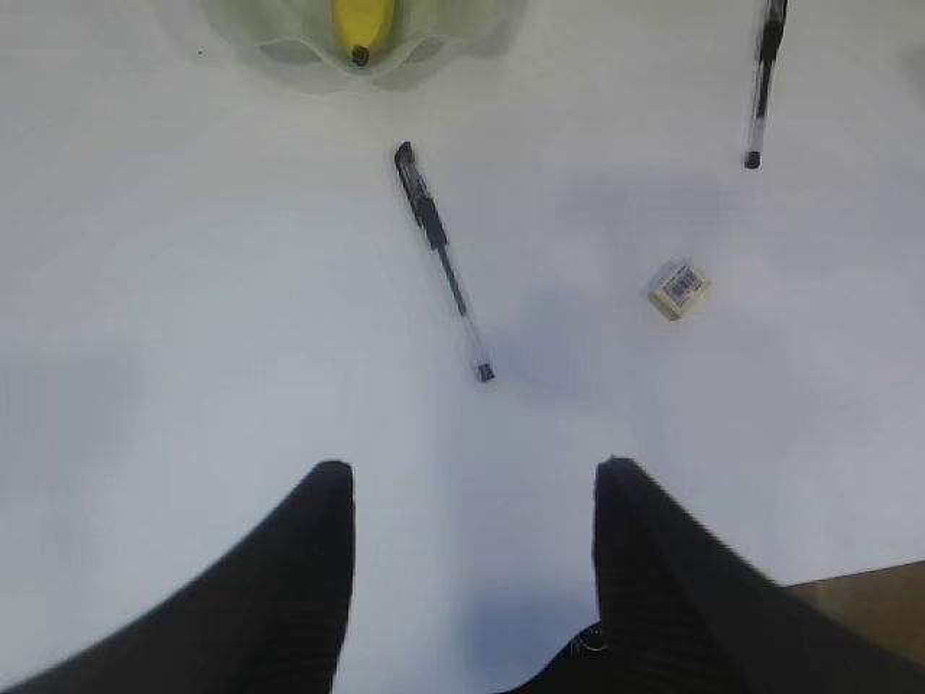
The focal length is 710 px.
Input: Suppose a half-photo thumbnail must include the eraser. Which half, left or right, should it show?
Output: right
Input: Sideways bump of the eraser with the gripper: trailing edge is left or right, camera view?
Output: left
